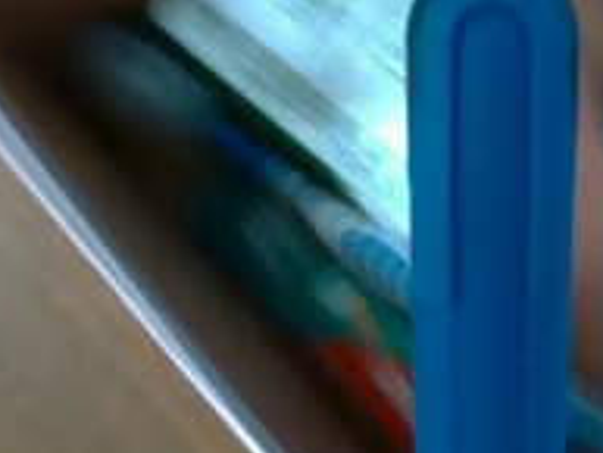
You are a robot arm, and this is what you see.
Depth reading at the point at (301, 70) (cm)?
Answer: Roughly 25.7 centimeters from the viewpoint.
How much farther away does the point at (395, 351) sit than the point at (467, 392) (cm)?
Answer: Something like 18.7 centimeters.
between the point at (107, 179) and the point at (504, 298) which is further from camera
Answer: The more distant is the point at (107, 179).
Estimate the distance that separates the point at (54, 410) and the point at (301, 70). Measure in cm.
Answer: That's roughly 11.8 centimeters.
